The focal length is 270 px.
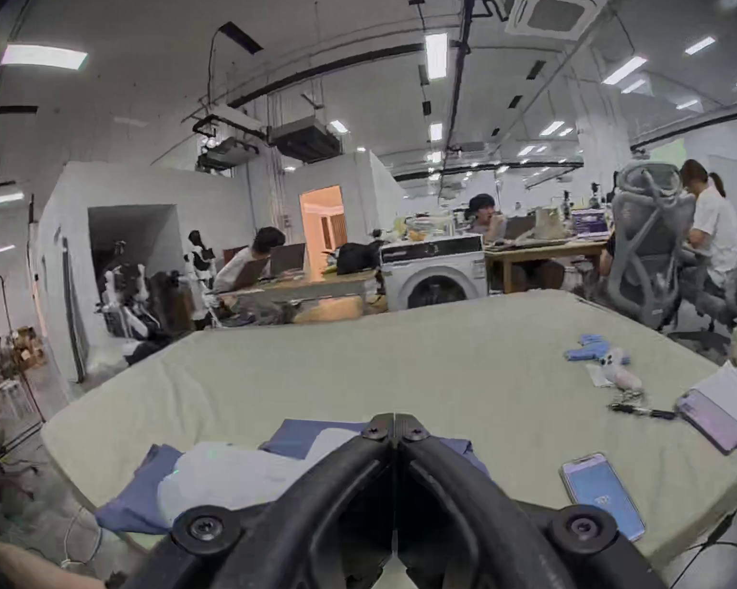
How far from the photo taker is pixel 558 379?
1.465 ft

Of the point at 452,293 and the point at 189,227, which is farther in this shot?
the point at 189,227

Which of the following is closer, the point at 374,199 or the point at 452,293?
the point at 452,293

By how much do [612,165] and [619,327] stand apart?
6.32 m

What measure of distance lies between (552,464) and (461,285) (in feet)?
4.12

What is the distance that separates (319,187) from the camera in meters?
6.29

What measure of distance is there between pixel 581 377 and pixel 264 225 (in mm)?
6611

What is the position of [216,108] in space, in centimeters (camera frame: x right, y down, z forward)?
(-243.9, -289.2, 321.7)

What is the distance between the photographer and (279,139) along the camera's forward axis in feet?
15.95

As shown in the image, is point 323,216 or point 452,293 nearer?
point 452,293

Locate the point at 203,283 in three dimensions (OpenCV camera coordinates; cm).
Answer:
(-247.0, -16.8, 361.4)

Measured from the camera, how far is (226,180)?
5.49 metres

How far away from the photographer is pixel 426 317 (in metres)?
1.04

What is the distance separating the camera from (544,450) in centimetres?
29.7

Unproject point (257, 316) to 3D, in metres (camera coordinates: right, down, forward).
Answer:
(-0.784, 0.149, 1.822)

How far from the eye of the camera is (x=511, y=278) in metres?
1.42

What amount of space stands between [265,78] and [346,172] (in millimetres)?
3014

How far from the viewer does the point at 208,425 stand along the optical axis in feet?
1.67

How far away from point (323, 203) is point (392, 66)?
3.79 metres

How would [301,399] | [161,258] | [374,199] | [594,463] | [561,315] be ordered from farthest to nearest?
1. [374,199]
2. [161,258]
3. [561,315]
4. [301,399]
5. [594,463]

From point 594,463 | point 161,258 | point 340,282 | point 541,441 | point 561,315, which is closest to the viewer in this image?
point 594,463

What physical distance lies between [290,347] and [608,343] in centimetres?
100.3

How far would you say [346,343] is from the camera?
0.91 metres
